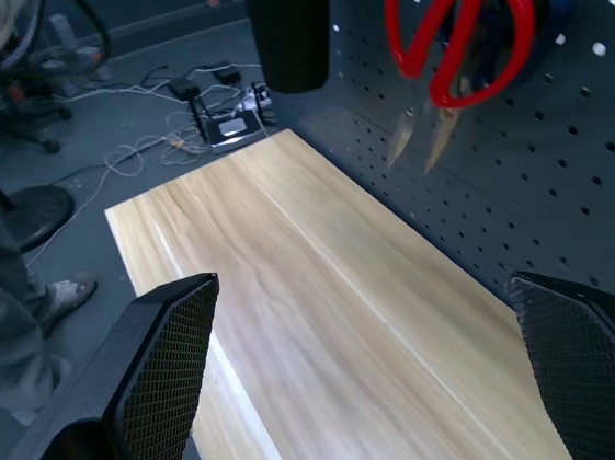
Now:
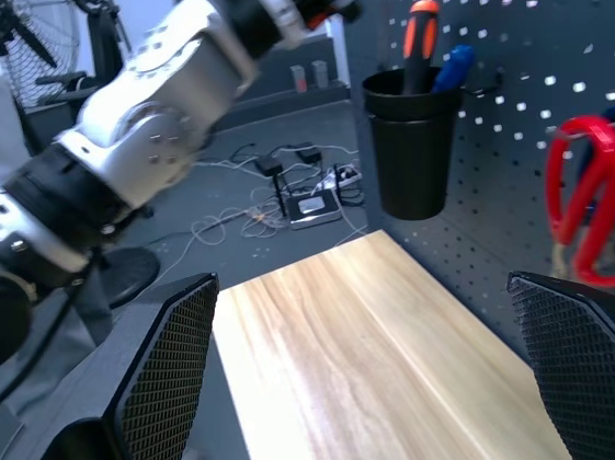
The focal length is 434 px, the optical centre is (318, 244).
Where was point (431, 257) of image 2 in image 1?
[336, 150]
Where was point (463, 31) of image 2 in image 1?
out of view
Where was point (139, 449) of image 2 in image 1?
on the gripper
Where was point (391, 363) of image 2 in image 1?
[297, 250]
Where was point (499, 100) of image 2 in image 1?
out of view
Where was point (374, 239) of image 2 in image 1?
[280, 138]
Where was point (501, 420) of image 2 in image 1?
[398, 287]
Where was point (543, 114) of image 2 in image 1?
out of view
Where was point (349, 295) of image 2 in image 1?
[255, 193]
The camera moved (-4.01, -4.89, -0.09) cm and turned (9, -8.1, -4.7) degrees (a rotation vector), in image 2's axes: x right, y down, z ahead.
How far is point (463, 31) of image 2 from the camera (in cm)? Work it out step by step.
In image 1: out of view, so can't triangulate
Estimated depth: about 36.1 cm
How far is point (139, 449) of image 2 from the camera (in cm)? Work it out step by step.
In image 1: it moves with the camera, so can't triangulate
Estimated depth: about 6.3 cm
